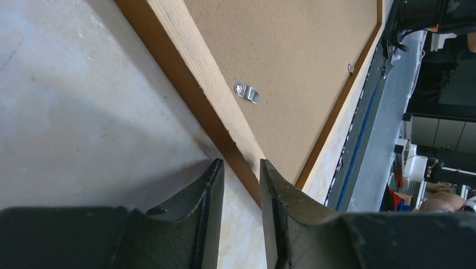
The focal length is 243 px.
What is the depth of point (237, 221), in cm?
18.5
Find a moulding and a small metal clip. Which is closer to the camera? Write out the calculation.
Moulding: pixel (193, 84), depth ≈ 11.1 cm
Small metal clip: pixel (247, 92), depth ≈ 15.6 cm
Comparison: 11.1 < 15.6
Closer to the camera: moulding
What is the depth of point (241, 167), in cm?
15.8
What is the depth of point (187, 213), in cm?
7.1
